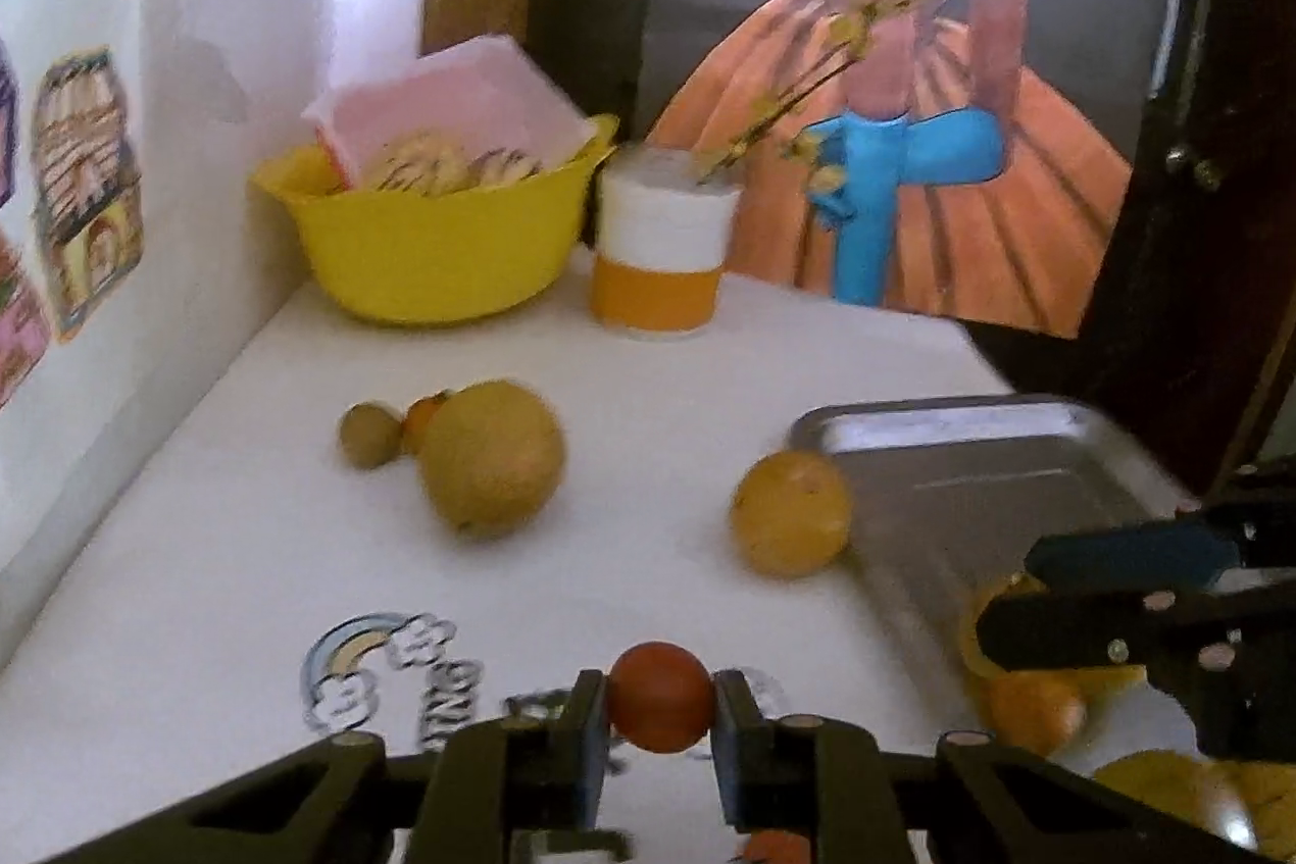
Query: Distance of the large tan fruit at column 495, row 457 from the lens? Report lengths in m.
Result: Roughly 0.258 m from the viewpoint.
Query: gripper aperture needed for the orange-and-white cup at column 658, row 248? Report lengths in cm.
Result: About 7.9 cm.
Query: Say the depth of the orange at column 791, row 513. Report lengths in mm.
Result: Roughly 270 mm from the viewpoint.
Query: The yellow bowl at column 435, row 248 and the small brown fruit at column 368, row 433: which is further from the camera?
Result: That's the yellow bowl.
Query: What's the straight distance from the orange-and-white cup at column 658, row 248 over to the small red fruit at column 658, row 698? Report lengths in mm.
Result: Roughly 329 mm.
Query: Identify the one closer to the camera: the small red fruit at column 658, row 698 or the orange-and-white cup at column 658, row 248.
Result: The small red fruit is nearer.
